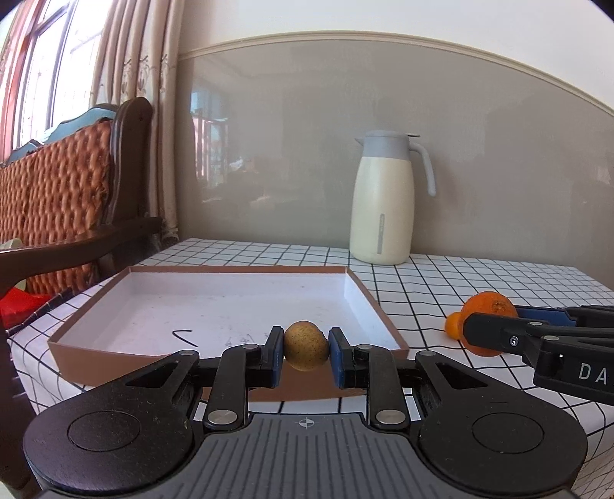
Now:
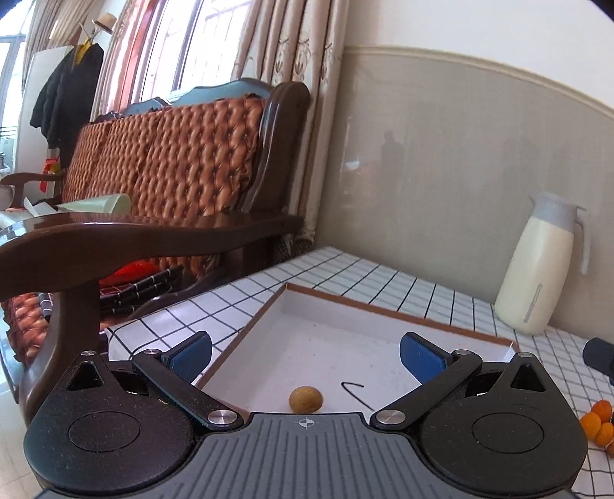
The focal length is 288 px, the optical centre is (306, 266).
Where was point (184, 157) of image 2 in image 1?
[57, 190]
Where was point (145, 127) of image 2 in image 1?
[24, 171]
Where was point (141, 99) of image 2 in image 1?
[21, 144]
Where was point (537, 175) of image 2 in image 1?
[368, 121]
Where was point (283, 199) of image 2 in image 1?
[144, 206]
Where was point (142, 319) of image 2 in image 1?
[31, 324]
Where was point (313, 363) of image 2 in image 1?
[152, 323]
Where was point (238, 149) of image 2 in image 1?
[95, 170]
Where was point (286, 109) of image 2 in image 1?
[129, 124]
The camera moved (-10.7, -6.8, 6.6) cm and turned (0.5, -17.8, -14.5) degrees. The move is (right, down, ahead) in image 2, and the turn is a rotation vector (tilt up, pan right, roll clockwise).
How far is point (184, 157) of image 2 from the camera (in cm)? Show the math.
In image 1: (57, 190)
Lens distortion: too large to triangulate
Depth by eye: about 69.3 cm
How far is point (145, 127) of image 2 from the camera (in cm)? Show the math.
In image 1: (24, 171)
Lens distortion: too large to triangulate
Depth by eye: about 83.1 cm
